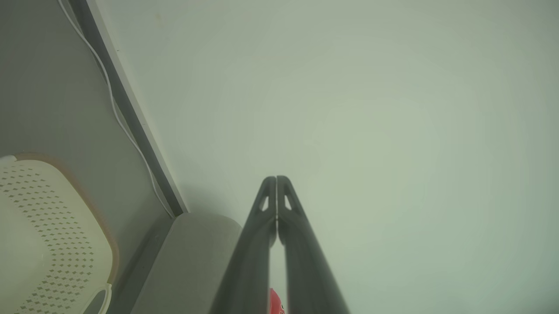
Looking at pixel [141, 282] and the basket at pixel [52, 230], what sits nearer the lens is the basket at pixel [52, 230].
Along the camera's viewing axis, the seat at pixel [192, 257] is 59.1 centimeters out.
Along the camera's viewing axis, pixel [482, 150] is 64.0 centimeters out.
